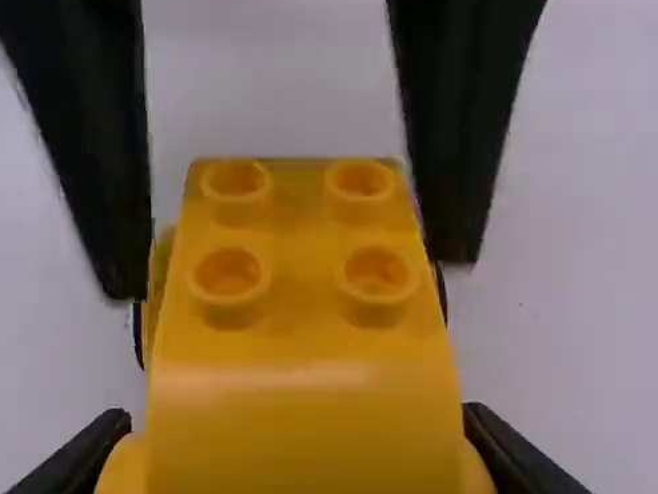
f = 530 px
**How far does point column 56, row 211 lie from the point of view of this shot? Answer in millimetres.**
155 mm

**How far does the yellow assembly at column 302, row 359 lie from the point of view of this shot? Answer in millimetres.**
60 mm

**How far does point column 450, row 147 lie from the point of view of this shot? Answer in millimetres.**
81 mm

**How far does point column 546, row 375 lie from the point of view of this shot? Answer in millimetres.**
124 mm

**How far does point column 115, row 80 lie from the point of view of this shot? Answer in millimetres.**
80 mm

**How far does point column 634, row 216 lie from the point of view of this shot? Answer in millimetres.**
166 mm

